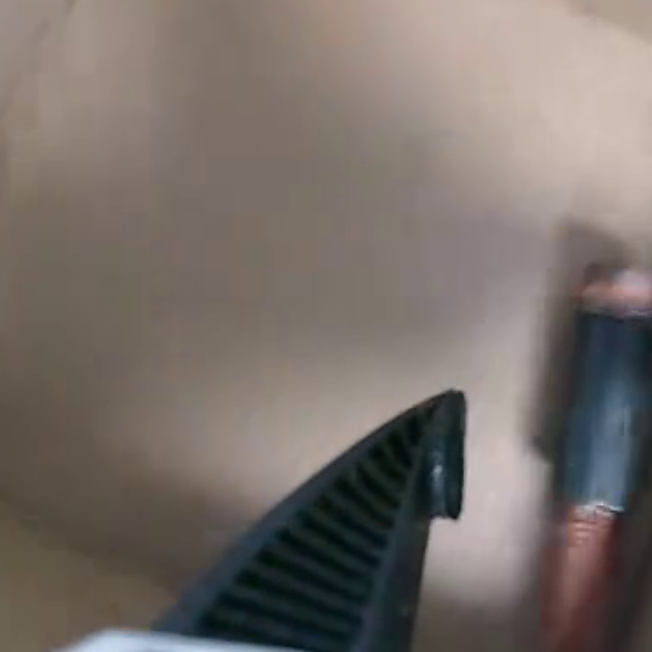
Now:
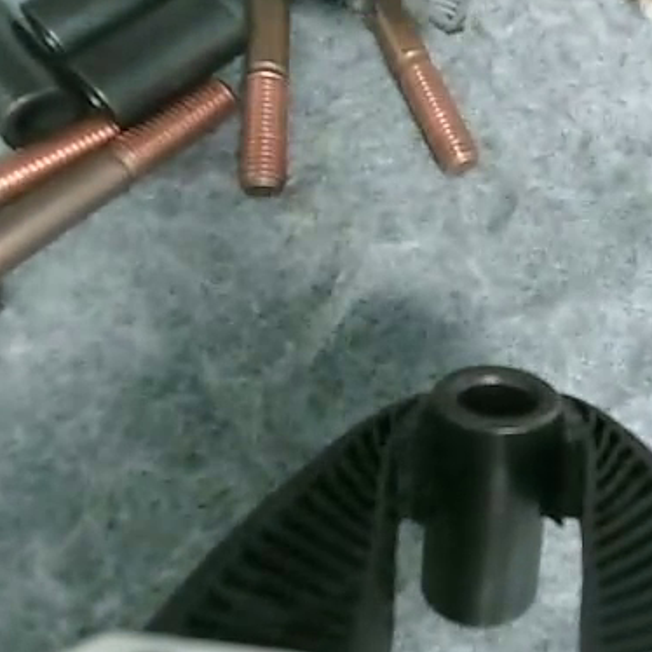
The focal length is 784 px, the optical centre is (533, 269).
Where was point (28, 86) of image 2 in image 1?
out of view
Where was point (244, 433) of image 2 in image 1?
out of view
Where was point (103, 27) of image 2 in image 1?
out of view
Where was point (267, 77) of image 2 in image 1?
out of view
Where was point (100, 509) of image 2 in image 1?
out of view
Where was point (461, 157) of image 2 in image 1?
out of view
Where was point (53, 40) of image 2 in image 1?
out of view
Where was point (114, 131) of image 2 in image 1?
out of view
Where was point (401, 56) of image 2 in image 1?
out of view
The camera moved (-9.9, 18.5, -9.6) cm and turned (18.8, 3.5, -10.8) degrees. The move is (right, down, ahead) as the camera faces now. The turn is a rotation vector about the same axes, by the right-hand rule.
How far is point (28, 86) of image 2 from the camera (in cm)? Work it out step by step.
Same point in image 1: out of view, so can't triangulate
Depth by eye ≈ 16.0 cm
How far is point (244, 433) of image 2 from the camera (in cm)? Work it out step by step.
Same point in image 1: out of view, so can't triangulate
Depth by eye ≈ 15.3 cm
